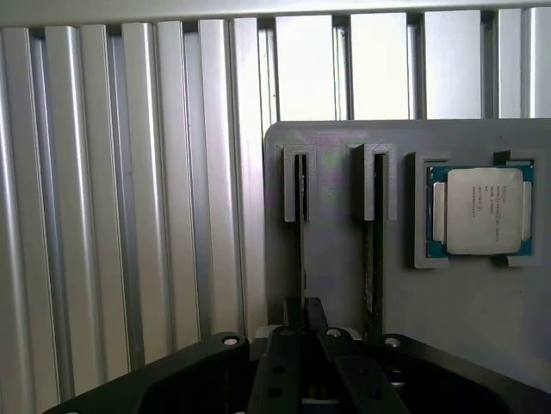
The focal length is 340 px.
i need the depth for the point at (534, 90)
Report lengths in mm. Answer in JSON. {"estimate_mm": 182}
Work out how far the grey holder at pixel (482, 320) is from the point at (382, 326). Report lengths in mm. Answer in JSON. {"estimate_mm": 60}
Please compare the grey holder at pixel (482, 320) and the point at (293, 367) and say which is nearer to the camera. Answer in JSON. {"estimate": "point at (293, 367)"}
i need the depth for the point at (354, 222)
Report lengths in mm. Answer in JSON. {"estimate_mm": 176}
